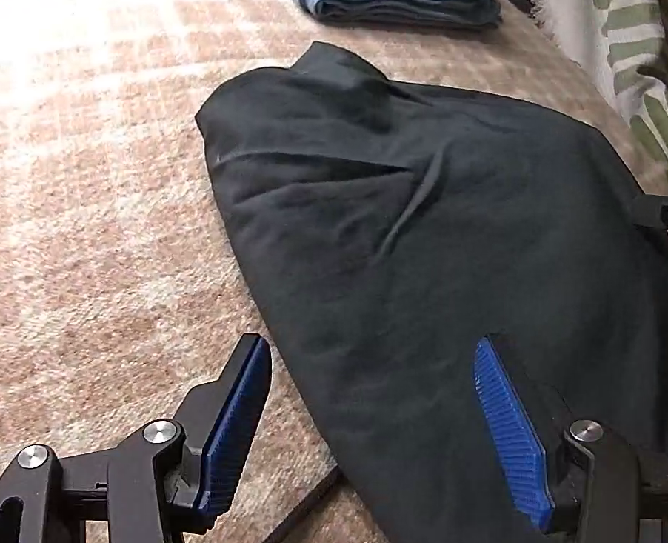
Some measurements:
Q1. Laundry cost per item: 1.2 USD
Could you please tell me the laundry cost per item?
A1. The laundry cost per item is 1.2 USD.

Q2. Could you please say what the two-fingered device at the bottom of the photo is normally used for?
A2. Grasping and holding objects.

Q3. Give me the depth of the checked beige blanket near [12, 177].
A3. ~14.9 centimetres

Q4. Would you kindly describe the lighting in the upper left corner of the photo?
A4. Very bright and washed out.

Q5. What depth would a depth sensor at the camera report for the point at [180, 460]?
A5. ~7.2 centimetres

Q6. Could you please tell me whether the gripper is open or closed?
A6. It is open.

